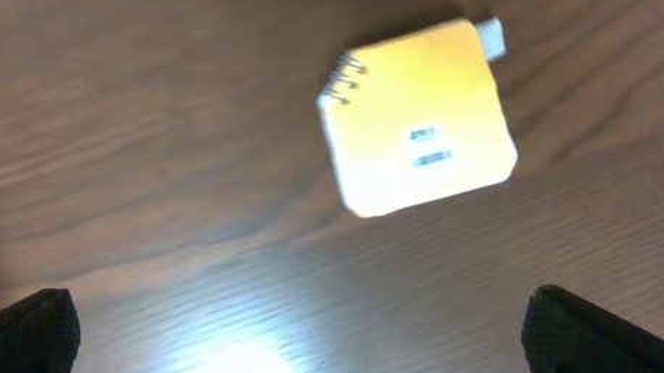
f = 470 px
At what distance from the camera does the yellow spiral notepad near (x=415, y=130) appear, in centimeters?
About 22.5 centimeters.
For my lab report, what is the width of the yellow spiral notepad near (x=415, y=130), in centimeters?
The yellow spiral notepad near (x=415, y=130): about 8.3 centimeters.
